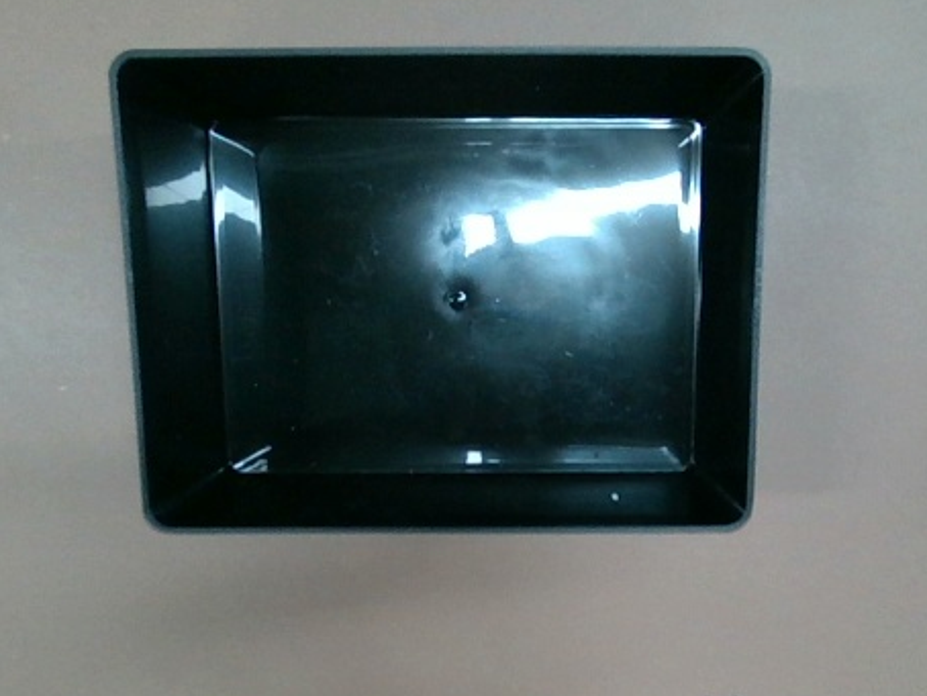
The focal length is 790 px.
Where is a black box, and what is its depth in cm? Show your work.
Position in the image: (172, 303)
Edges: (129, 291), (756, 291)
Apparent size = 756 - 129 = 627 px
True size: about 32.4 cm
Depth = focal length * true size / apparent size = 790 * 32.4 / 627 = 40.8 cm
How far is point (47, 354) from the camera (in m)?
0.499
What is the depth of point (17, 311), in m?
0.494
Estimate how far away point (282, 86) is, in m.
0.416
